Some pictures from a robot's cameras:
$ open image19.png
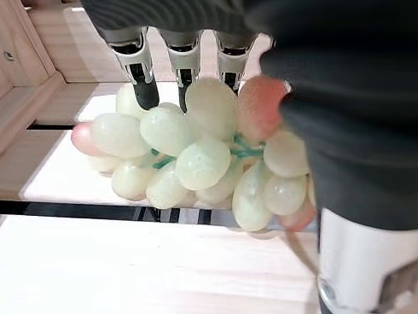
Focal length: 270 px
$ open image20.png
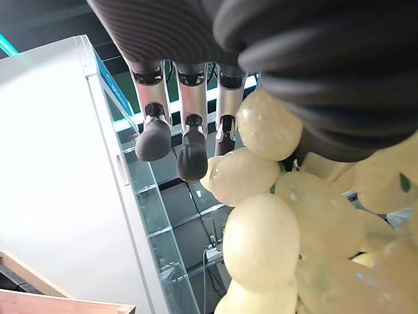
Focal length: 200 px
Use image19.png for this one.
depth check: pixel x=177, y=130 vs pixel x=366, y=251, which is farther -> pixel x=177, y=130
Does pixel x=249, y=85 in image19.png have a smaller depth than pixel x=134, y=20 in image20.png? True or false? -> false
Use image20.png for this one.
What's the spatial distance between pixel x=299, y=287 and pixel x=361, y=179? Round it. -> ~5 cm
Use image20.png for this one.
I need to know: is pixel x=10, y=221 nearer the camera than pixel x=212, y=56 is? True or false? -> false
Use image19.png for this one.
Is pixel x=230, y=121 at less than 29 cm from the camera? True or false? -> true
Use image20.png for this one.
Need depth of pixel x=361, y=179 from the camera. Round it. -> ~8 cm
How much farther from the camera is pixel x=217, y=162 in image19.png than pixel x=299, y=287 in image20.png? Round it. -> 5 cm
